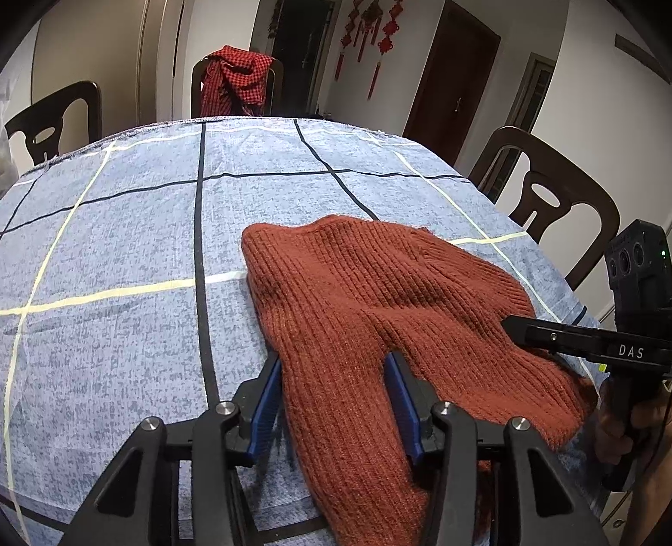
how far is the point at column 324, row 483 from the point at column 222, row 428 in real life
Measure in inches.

1.7 in.

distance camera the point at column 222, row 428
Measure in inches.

2.5 in.

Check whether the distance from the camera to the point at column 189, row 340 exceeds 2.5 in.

Yes.

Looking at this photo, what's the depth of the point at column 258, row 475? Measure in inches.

3.5 in.

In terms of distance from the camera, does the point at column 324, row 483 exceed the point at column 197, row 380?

No.

